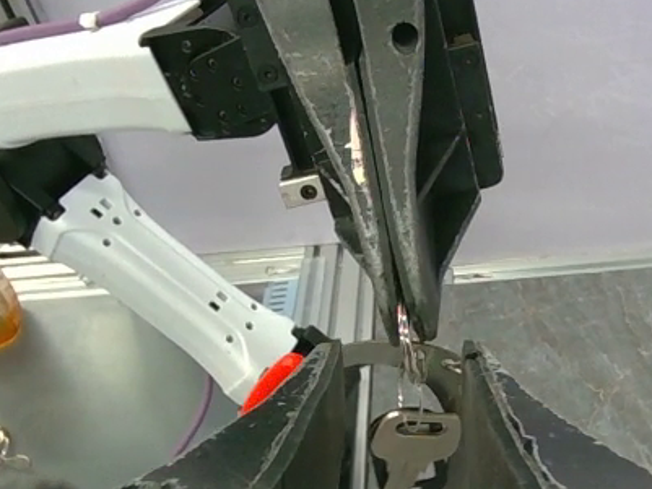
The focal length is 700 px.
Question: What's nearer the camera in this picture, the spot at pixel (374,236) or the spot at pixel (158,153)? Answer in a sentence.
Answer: Pretty sure it's the spot at pixel (374,236).

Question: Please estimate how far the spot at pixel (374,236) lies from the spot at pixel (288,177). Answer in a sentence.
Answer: They're about 8.3 cm apart.

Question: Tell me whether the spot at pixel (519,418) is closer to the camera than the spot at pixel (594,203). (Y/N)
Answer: Y

